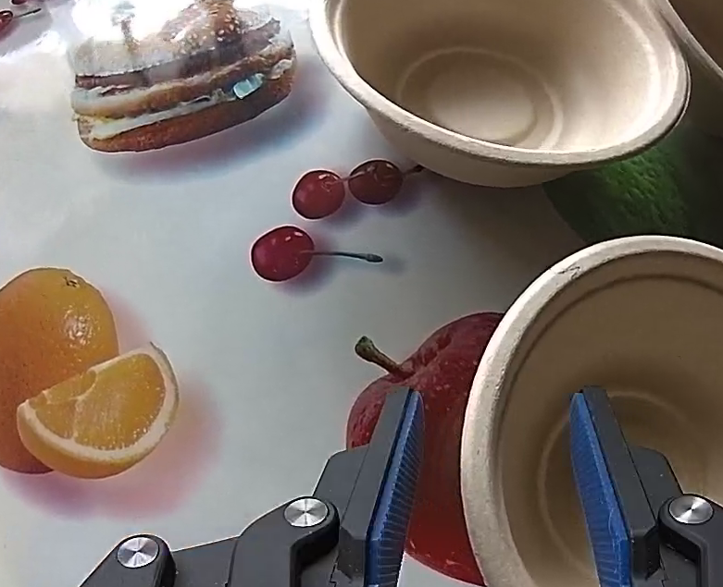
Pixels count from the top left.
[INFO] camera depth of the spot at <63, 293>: 0.169 m
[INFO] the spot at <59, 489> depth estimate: 0.146 m
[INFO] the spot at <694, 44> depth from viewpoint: 0.163 m
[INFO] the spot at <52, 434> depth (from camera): 0.152 m
